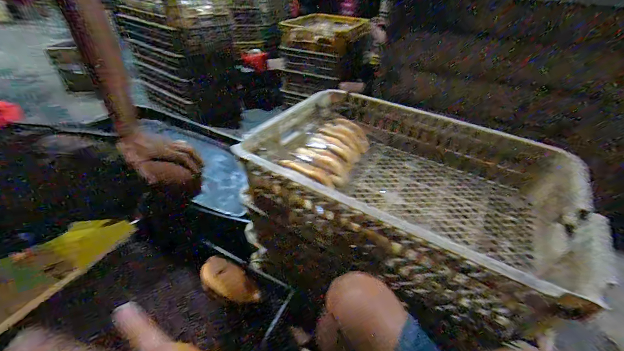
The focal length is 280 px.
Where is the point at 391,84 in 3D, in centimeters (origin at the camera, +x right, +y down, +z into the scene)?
(32.1, -36.7, 111.9)

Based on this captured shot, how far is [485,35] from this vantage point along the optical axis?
1.891 ft

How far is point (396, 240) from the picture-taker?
420mm

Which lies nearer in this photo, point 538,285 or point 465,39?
point 538,285

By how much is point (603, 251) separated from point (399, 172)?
39.2cm

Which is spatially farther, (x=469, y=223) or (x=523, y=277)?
(x=469, y=223)

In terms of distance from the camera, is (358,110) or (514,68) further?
(358,110)

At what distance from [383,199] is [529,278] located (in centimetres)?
31.1

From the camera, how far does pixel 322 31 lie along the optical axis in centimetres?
150.7

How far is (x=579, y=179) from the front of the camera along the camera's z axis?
0.484 metres

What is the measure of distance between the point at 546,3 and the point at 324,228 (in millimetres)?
487

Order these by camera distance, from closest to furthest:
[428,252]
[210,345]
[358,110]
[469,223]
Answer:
[428,252] < [210,345] < [469,223] < [358,110]

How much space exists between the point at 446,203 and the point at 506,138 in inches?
7.55

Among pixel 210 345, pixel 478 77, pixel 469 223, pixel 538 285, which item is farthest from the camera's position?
pixel 478 77

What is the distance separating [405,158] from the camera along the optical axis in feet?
2.425

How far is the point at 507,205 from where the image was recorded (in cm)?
60.6

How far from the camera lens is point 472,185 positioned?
26.02 inches

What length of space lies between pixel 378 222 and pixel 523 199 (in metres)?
0.403

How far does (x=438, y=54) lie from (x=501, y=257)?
22.04 inches

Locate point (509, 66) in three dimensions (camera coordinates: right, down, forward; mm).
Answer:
(382, -210, 535)

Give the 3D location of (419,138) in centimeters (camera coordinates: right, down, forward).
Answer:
(29.2, -10.2, 75.3)

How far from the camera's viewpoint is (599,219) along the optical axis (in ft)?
1.295

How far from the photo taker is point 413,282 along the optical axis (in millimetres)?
453
